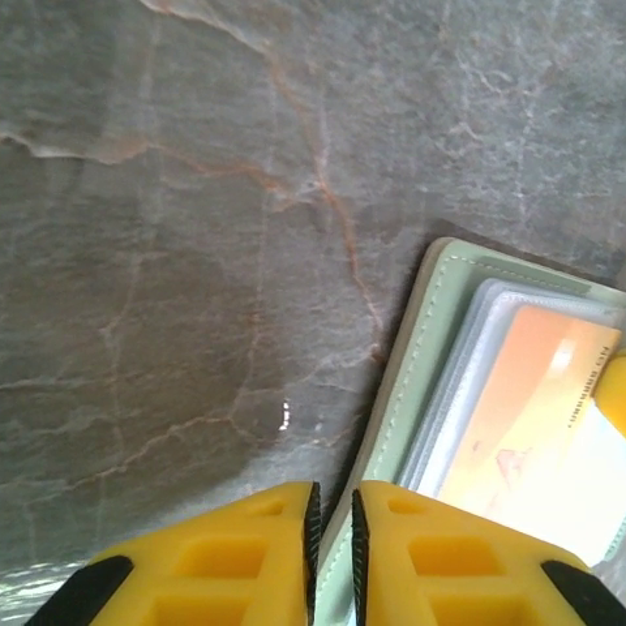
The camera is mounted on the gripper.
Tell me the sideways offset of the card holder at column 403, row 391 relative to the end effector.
Roughly 1.4 cm to the right for the card holder at column 403, row 391.
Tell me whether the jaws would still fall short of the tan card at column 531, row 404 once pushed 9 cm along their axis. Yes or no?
No.
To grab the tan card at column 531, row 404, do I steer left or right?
The tan card at column 531, row 404? right.
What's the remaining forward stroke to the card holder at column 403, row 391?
Approximately 2.2 cm.
